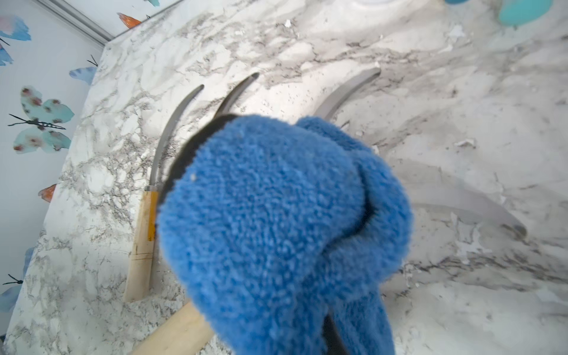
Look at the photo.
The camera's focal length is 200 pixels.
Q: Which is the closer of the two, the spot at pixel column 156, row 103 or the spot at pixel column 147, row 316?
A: spot at pixel column 147, row 316
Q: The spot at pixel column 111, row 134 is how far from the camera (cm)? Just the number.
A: 40.3
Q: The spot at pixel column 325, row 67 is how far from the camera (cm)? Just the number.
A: 21.3
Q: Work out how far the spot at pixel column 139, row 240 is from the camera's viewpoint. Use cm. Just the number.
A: 25.3
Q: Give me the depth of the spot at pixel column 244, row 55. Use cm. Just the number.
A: 27.7
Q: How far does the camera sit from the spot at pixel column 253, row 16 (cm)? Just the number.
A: 29.0
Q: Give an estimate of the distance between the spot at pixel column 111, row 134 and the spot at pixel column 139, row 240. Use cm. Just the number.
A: 27.2
